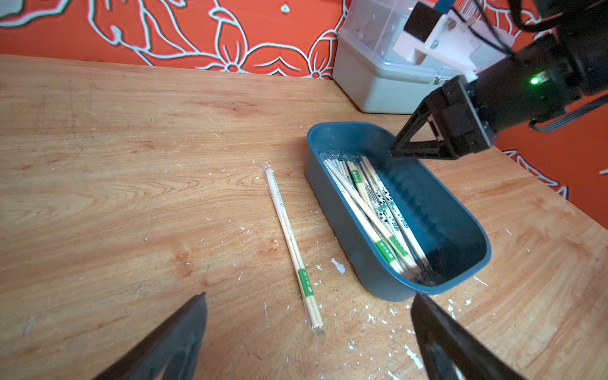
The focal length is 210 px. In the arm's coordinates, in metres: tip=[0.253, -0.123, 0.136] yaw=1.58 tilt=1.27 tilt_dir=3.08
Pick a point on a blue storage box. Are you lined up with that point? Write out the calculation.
Blue storage box: at (450, 234)
Spot straight below the gripper: (272, 357)
Error right in the image: about 0.221 m
Error up in the image: about 0.127 m
Image right, in the arm's axes = (cos(yaw), sin(yaw)) = (cos(1.58), sin(1.58)) = (-0.009, 1.000)
Image up, in the arm's axes = (-sin(yaw), cos(yaw)) = (-1.000, -0.009)
Move = error right * image right + error up * image up = 0.221 * (-0.009, 1.000) + 0.127 * (-1.000, -0.009) = (-0.129, 0.220) m
Target = tip + move = (0.253, -0.123) + (-0.129, 0.220) = (0.124, 0.097) m
Length of the move = sqrt((-0.129)^2 + 0.220^2) = 0.255 m
Lined up (within 0.02 m)? 0.255 >= 0.02, so no
